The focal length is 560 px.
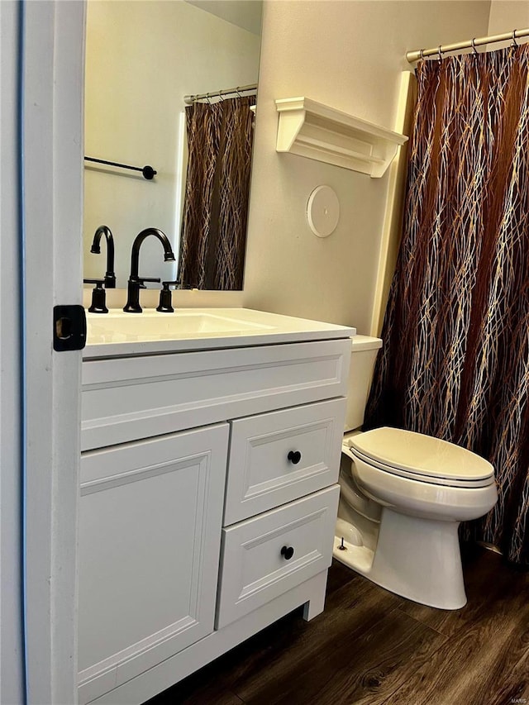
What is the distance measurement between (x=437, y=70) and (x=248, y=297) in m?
1.25

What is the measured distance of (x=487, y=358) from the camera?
85.7 inches

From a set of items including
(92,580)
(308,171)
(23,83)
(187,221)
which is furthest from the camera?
(308,171)

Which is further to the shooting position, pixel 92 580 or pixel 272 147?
pixel 272 147

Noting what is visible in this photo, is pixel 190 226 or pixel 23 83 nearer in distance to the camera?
pixel 23 83

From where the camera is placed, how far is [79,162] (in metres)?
0.61

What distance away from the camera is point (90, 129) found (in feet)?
4.77

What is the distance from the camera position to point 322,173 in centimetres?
209

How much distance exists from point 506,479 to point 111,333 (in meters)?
1.69

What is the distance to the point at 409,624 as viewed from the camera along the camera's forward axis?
175 centimetres

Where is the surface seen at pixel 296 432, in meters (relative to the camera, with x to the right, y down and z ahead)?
(0.08, 0.21, 1.48)

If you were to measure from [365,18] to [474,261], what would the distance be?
100 centimetres

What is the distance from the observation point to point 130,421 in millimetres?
1103

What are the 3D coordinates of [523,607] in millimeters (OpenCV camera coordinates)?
(860, 848, 1870)

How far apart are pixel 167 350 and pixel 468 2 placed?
2377mm

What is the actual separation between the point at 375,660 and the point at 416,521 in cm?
46

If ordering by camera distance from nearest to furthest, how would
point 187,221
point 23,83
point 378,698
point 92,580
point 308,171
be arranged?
point 23,83
point 92,580
point 378,698
point 187,221
point 308,171

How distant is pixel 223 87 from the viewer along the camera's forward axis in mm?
1709

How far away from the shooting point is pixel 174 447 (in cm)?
119

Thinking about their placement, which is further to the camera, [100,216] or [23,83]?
[100,216]

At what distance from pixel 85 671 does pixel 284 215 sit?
148 centimetres

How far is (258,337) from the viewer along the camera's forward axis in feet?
4.26

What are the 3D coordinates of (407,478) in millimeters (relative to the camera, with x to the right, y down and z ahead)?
(456, 402, 1792)
